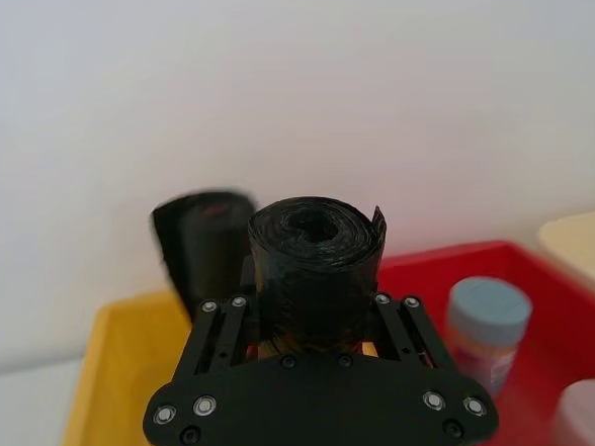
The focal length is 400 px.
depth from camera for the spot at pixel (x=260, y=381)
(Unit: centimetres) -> 11.2
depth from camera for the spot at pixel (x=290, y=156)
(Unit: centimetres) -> 33.3
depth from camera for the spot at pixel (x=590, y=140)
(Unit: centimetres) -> 42.0
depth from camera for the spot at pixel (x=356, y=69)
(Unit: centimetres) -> 31.5
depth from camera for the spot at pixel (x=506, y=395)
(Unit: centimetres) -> 29.5
